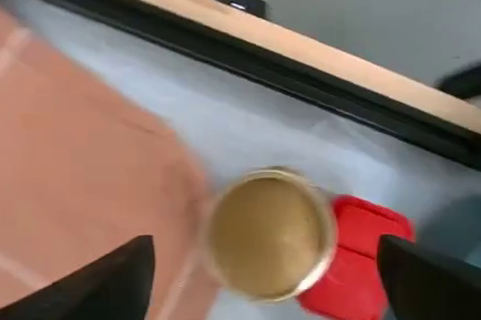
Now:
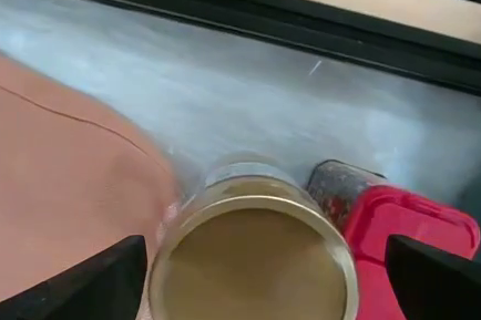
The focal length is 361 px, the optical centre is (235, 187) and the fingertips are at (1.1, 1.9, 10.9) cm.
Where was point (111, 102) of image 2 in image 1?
[173, 125]
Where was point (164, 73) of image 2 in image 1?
[214, 108]
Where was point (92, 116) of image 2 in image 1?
[158, 131]
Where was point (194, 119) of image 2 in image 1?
[231, 144]
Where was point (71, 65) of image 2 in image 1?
[148, 94]
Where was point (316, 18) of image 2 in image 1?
[326, 83]
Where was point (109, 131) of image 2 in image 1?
[168, 143]
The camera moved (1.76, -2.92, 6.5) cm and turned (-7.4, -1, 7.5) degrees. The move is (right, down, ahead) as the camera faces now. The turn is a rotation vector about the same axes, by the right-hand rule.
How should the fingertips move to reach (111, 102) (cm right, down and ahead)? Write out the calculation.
In image 1: (173, 125)
Lens distortion: small
Corrected for the turn = (173, 125) rotated by (7.4, 1, -7.5) degrees = (167, 85)
Disparity in x = 167 - 111 = 56 px
Pixels from centre = 167 - 235 = -68 px
Depth = (focal length * move right - pixels from centre * move ahead) / disparity = (361 * 1.76 - (-68) * 6.5) / 56 = (635.36 - (-442)) / 56 = 1077.36 / 56 = 19.2 cm
Right of the camera = (x - centre x) * depth / focal length = (111 - 235) * 19.2 / 361 = -6.6 cm
Down from the camera = (y - centre y) * depth / focal length = (102 - 187) * 19.2 / 361 = -4.5 cm
Offset = (right, down, depth) - fingertips = (-6.6, -4.5, 19.2) - (1.1, 1.9, 10.9) = (-7.7, -6.4, 8.3) cm
Is that point where the fingertips would close? no
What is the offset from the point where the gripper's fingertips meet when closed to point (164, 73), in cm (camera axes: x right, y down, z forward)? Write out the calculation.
In image 1: (214, 108)
Lens distortion: small
Corrected for the turn = (214, 108) rotated by (7.4, 1, -7.5) degrees = (206, 61)
Disparity in x = 206 - 164 = 42 px
Pixels from centre = 206 - 235 = -29 px
Depth = (focal length * move right - pixels from centre * move ahead) / disparity = (361 * 1.76 - (-29) * 6.5) / 42 = (635.36 - (-188.5)) / 42 = 823.86 / 42 = 19.6 cm
Right of the camera = (x - centre x) * depth / focal length = (164 - 235) * 19.6 / 361 = -3.9 cm
Down from the camera = (y - centre y) * depth / focal length = (73 - 187) * 19.6 / 361 = -6.2 cm
Offset = (right, down, depth) - fingertips = (-3.9, -6.2, 19.6) - (1.1, 1.9, 10.9) = (-5.0, -8.1, 8.7) cm
Is that point where the fingertips would close? no
